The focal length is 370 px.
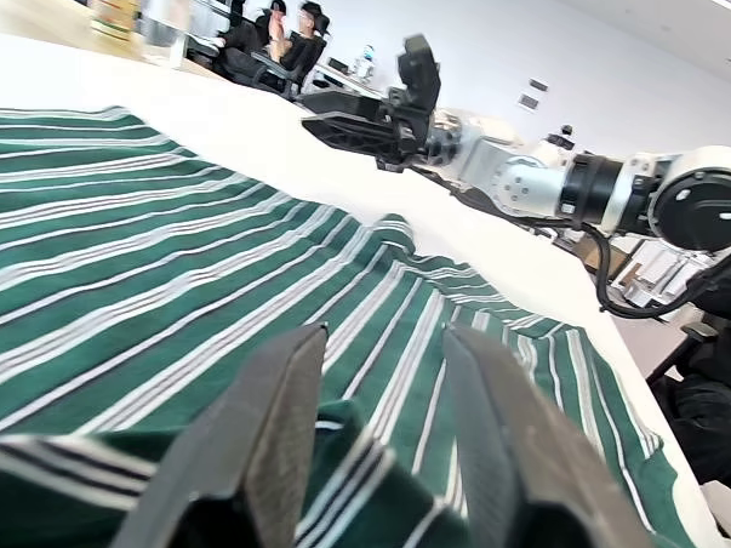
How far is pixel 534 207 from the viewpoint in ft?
1.12

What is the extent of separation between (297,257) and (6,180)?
16.2 cm

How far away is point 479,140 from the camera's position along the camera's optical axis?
0.35 meters

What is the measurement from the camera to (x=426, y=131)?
35.0 cm

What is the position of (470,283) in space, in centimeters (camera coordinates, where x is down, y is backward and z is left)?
(0.9, -35.1, -10.2)

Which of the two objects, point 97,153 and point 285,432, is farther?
point 97,153

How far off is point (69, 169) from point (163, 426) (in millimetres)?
201

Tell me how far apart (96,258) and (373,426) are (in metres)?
0.15

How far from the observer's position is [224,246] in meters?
0.24

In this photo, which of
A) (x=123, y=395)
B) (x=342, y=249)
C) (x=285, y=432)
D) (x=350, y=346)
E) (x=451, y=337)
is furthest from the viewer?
(x=342, y=249)

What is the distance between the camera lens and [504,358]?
2.97 inches

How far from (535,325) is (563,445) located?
0.974 feet

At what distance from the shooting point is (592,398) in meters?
0.26

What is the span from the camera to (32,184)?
0.682ft

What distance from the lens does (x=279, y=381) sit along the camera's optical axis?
6.8 centimetres

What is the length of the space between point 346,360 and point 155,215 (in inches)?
6.02

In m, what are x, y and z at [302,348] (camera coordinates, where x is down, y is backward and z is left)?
(0.016, -0.080, 0.014)

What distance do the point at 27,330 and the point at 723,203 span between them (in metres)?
0.41

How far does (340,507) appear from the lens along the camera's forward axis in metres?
0.11

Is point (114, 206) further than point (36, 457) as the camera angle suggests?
Yes

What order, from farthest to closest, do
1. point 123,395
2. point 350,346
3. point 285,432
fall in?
point 350,346
point 123,395
point 285,432

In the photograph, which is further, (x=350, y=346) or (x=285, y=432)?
(x=350, y=346)

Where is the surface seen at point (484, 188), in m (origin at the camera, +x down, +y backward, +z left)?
(-0.083, -0.362, -0.116)
